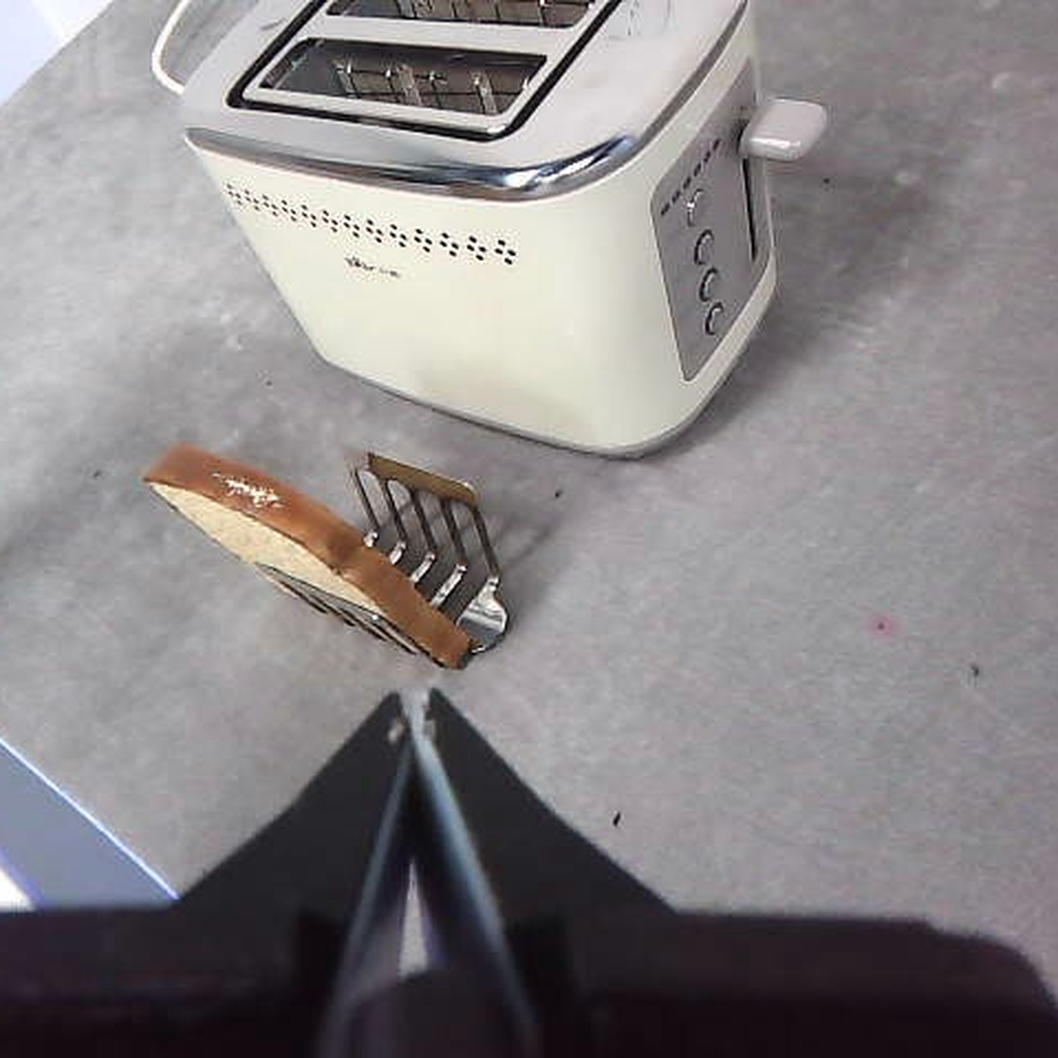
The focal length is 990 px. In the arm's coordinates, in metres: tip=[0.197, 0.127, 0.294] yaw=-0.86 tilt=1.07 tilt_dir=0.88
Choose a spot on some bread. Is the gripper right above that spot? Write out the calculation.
Bread: at (287, 530)
Where the gripper would land: below the picture
Offset right in the picture ≈ -0.089 m
Offset up in the picture ≈ 0.165 m
Picture right, in the arm's axes = (cos(yaw), sin(yaw)) = (cos(-0.86), sin(-0.86)) = (0.652, -0.758)
Picture up, in the arm's axes = (-sin(yaw), cos(yaw)) = (0.758, 0.652)
Move = offset right × picture right + offset up × picture up = -0.089 × (0.652, -0.758) + 0.165 × (0.758, 0.652) = (0.067, 0.175) m
Target = tip + move = (0.197, 0.127) + (0.067, 0.175) = (0.264, 0.302) m
Length of the move = √(0.067² + 0.175²) = 0.187 m
Lined up (within 0.02 m)? 0.187 ≥ 0.02, so no
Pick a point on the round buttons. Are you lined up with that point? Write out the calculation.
Round buttons: at (706, 254)
Where the gripper would land: below the picture
Offset right in the picture ≈ 0.076 m
Offset up in the picture ≈ 0.288 m
Picture right, in the arm's axes = (cos(yaw), sin(yaw)) = (cos(-0.86), sin(-0.86)) = (0.652, -0.758)
Picture up, in the arm's axes = (-sin(yaw), cos(yaw)) = (0.758, 0.652)
Move = offset right × picture right + offset up × picture up = 0.076 × (0.652, -0.758) + 0.288 × (0.758, 0.652) = (0.268, 0.130) m
Target = tip + move = (0.197, 0.127) + (0.268, 0.130) = (0.465, 0.257) m
Length of the move = √(0.268² + 0.130²) = 0.298 m
Lined up (within 0.02 m)? 0.298 ≥ 0.02, so no
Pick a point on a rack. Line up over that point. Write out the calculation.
Rack: at (428, 530)
Where the gripper would land: below the picture
Offset right in the picture ≈ -0.069 m
Offset up in the picture ≈ 0.254 m
Picture right, in the arm's axes = (cos(yaw), sin(yaw)) = (cos(-0.86), sin(-0.86)) = (0.652, -0.758)
Picture up, in the arm's axes = (-sin(yaw), cos(yaw)) = (0.758, 0.652)
Move = offset right × picture right + offset up × picture up = -0.069 × (0.652, -0.758) + 0.254 × (0.758, 0.652) = (0.148, 0.218) m
Target = tip + move = (0.197, 0.127) + (0.148, 0.218) = (0.345, 0.345) m
Length of the move = √(0.148² + 0.218²) = 0.263 m
Lined up already (within 0.02 m)? 0.263 ≥ 0.02, so no
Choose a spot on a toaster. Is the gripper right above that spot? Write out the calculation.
Toaster: at (508, 245)
Where the gripper would land: below the picture
Offset right in the picture ≈ 0.001 m
Offset up in the picture ≈ 0.263 m
Picture right, in the arm's axes = (cos(yaw), sin(yaw)) = (cos(-0.86), sin(-0.86)) = (0.652, -0.758)
Picture up, in the arm's axes = (-sin(yaw), cos(yaw)) = (0.758, 0.652)
Move = offset right × picture right + offset up × picture up = 0.001 × (0.652, -0.758) + 0.263 × (0.758, 0.652) = (0.200, 0.171) m
Target = tip + move = (0.197, 0.127) + (0.200, 0.171) = (0.397, 0.298) m
Length of the move = √(0.200² + 0.171²) = 0.263 m
Lined up (within 0.02 m)? 0.263 ≥ 0.02, so no
